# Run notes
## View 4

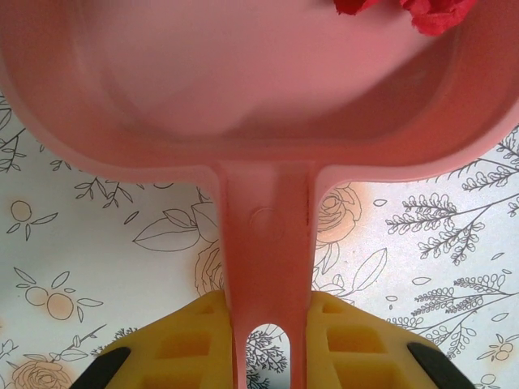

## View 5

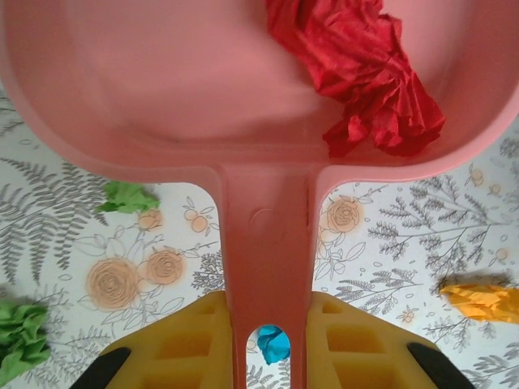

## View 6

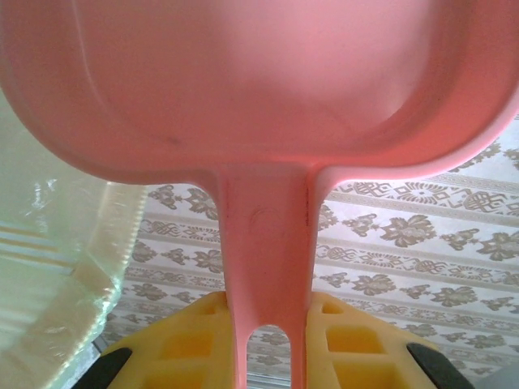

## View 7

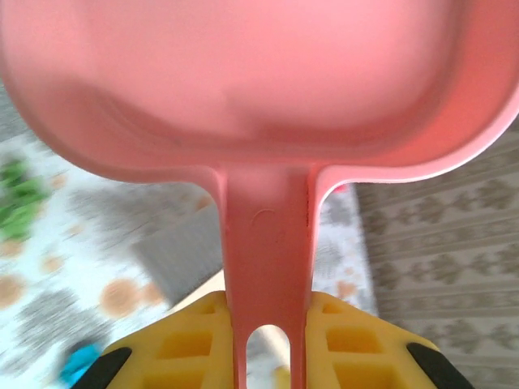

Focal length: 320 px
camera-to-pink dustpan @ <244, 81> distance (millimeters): 109
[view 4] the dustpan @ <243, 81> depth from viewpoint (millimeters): 105
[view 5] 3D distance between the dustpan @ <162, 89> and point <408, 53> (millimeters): 84
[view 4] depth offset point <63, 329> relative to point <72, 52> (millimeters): 32
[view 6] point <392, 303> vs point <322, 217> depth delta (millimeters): 133
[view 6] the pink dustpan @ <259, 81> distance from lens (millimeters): 108
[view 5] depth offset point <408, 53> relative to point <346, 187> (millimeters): -154
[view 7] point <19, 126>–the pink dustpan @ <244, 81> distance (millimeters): 330
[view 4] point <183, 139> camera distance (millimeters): 110
